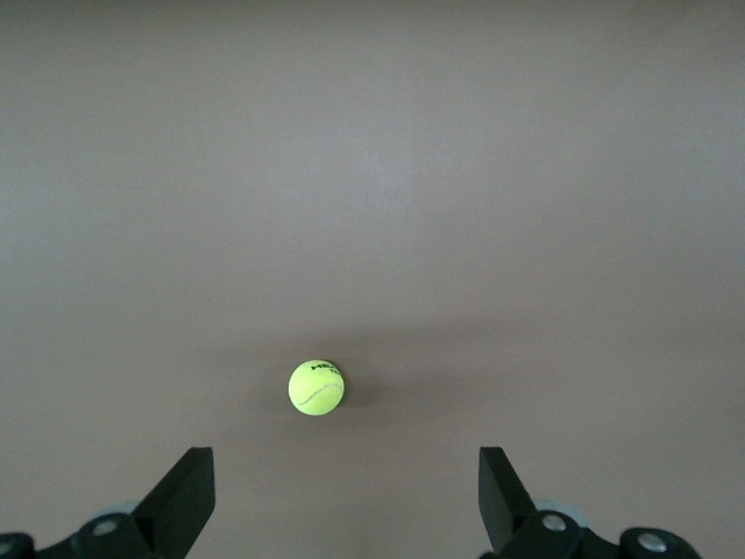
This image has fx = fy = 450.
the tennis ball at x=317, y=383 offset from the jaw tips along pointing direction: 0.374 m
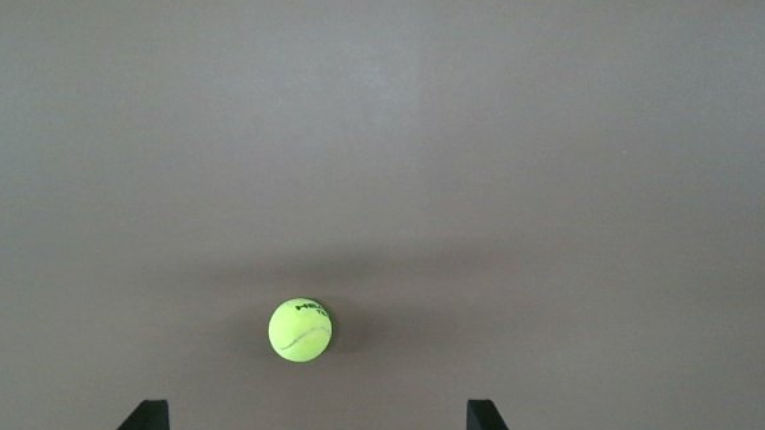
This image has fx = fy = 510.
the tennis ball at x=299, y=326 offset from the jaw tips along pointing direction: 0.362 m
